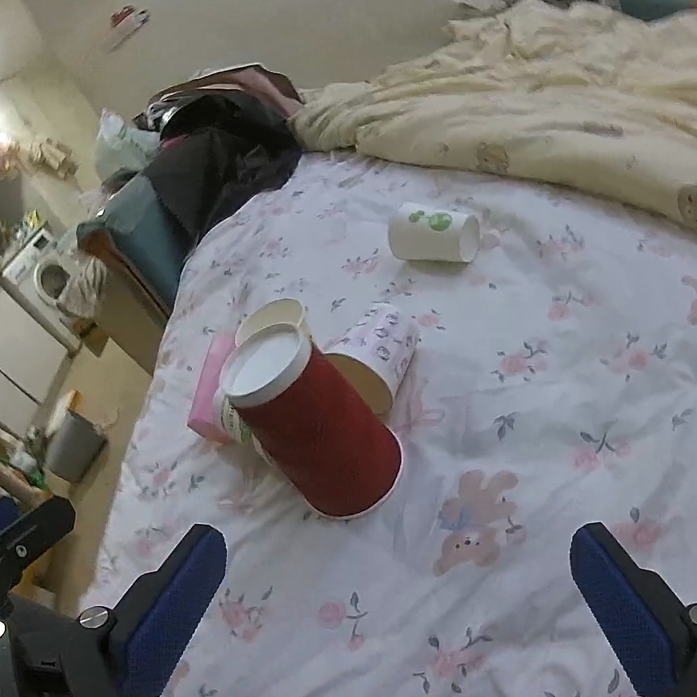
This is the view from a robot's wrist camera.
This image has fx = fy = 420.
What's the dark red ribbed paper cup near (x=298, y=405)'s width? It's about 6.8 centimeters across.
